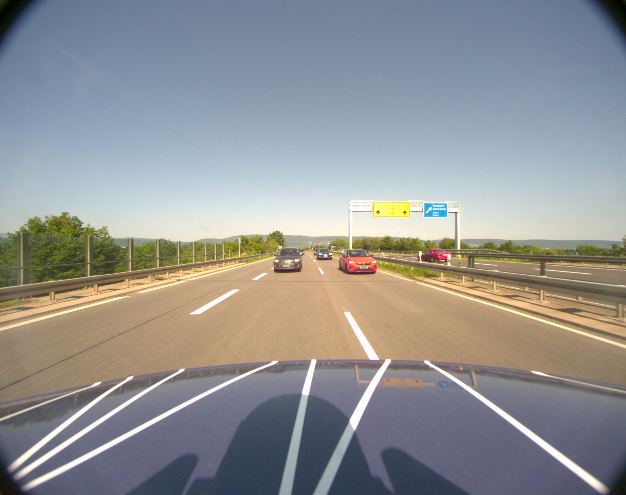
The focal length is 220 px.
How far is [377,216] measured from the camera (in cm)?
2975

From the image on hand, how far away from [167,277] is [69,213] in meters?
26.2

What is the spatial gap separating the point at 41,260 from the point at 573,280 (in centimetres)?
4139

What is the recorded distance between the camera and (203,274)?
14.6 m

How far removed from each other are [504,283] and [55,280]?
118ft

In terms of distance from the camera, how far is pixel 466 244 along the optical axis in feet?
113

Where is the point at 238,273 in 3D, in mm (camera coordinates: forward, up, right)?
(15190, -1655, -5249)

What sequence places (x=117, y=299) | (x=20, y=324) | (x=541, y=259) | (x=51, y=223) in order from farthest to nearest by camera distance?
(x=51, y=223) > (x=541, y=259) > (x=117, y=299) > (x=20, y=324)

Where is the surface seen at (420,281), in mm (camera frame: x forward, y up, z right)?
(9550, -1354, 4622)

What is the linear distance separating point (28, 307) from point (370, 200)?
29.6 metres

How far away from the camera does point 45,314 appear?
593cm

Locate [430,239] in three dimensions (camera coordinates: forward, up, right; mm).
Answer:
(48197, 2316, 25568)

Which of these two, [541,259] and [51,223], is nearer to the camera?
[541,259]

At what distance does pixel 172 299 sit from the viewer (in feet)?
25.2

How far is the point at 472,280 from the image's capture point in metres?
7.01

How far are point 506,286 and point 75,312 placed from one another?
11871 millimetres

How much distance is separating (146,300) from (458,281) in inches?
467

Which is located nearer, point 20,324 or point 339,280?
point 20,324

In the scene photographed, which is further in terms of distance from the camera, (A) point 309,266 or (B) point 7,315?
(A) point 309,266

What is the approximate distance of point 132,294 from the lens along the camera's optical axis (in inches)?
333

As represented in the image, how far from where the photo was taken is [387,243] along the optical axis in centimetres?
6573

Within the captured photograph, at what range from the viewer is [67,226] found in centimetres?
2512

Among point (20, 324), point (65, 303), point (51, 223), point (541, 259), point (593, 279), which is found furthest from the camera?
point (51, 223)
